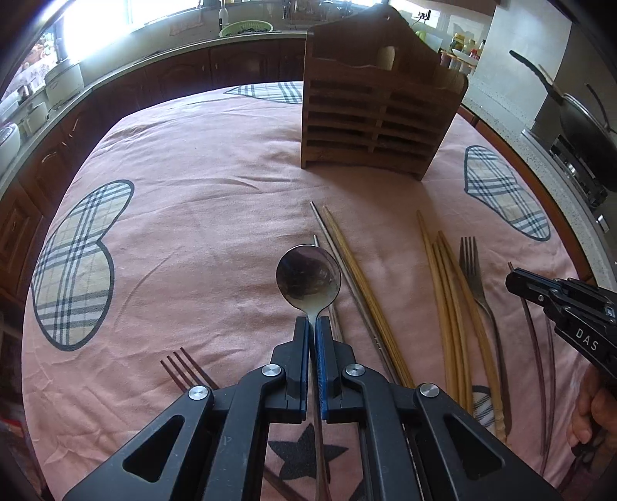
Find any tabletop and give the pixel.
(185, 216)
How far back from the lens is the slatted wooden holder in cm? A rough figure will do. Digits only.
21
